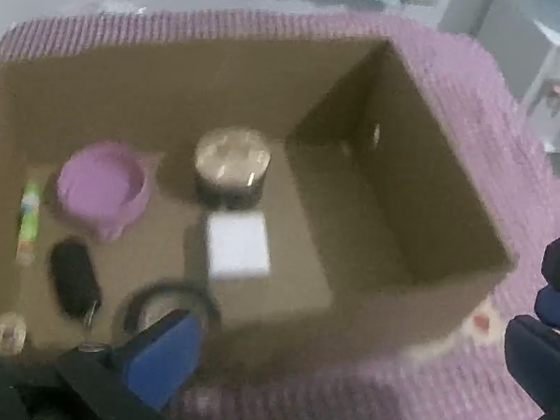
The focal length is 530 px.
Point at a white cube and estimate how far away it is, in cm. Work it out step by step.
Position in the image: (240, 250)
Endpoints: (206, 247), (268, 244)
Apparent size = sqrt((268 - 206)**2 + (247 - 244)**2) = 62 px
Real size ~ 4.1 cm
Distance = focal length * real size / apparent size = 530 * 4.1 / 62 = 35.0 cm
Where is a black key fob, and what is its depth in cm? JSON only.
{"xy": [76, 278], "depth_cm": 30.7}
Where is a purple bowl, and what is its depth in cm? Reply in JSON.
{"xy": [104, 191], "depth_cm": 35.7}
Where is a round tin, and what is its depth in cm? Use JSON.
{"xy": [233, 163], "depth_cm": 36.2}
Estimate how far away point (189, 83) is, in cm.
36.5
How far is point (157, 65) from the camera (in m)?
0.343
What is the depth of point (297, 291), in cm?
35.7
